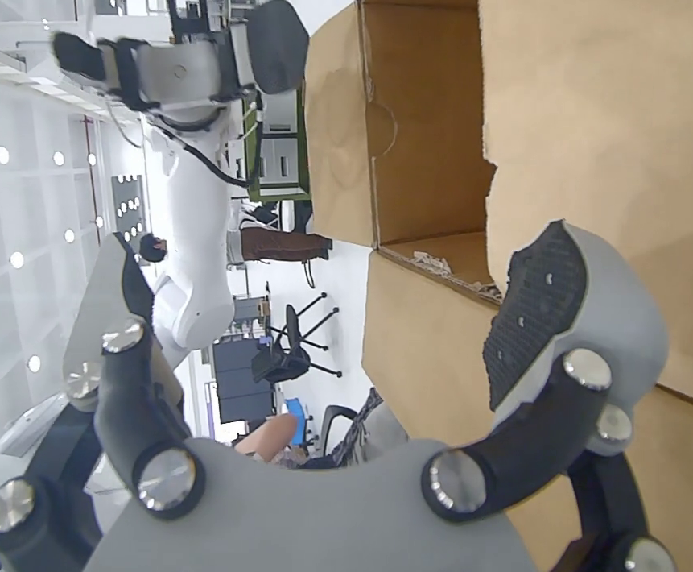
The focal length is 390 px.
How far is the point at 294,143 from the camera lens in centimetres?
201.3

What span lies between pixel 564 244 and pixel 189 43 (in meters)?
0.270

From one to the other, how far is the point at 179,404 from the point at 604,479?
87 millimetres

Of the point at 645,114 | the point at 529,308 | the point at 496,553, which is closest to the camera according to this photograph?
the point at 496,553

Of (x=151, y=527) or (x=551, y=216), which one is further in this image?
(x=551, y=216)

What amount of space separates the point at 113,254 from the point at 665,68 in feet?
0.563

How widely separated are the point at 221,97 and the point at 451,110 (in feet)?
0.715

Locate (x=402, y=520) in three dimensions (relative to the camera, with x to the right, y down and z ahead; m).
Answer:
(0.008, 0.033, 0.059)

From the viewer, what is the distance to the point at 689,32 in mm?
95

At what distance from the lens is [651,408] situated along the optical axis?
0.450ft

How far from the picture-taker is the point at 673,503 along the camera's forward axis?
5.27 inches

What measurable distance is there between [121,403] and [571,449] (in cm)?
7.9

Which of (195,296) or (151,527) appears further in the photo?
(195,296)

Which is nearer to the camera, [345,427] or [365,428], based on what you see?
[365,428]

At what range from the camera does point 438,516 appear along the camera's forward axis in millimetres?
60

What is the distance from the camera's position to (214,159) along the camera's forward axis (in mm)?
359

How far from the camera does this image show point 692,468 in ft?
0.417

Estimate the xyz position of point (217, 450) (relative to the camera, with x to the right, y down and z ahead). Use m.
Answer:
(-0.021, 0.026, 0.066)

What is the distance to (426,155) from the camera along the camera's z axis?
1.159 ft

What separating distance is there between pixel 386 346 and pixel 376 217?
4.57 inches

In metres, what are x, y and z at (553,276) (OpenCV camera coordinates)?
(0.047, -0.002, 0.087)

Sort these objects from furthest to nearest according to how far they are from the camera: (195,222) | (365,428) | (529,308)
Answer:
(365,428) > (195,222) > (529,308)

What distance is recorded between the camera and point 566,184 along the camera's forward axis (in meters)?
0.144
